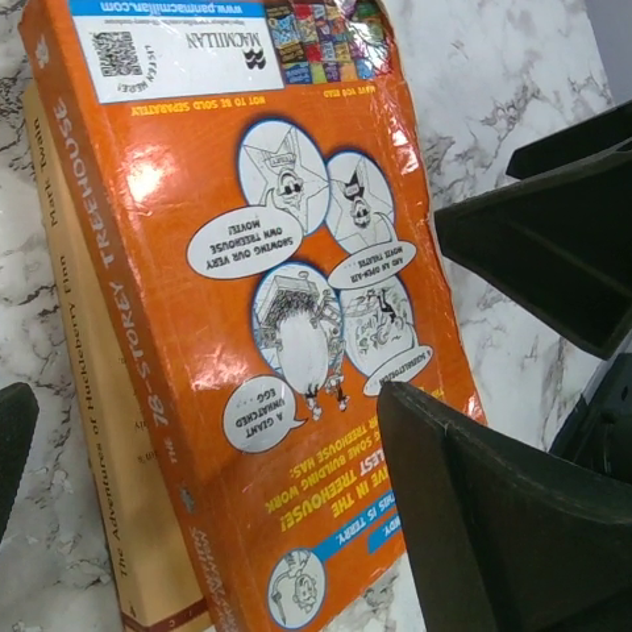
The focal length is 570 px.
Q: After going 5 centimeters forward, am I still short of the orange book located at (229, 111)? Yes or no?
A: yes
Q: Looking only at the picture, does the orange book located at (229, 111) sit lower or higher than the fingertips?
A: The orange book located at (229, 111) is higher in the picture.
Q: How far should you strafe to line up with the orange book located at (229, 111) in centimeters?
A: For the orange book located at (229, 111): 0.7 centimeters right.
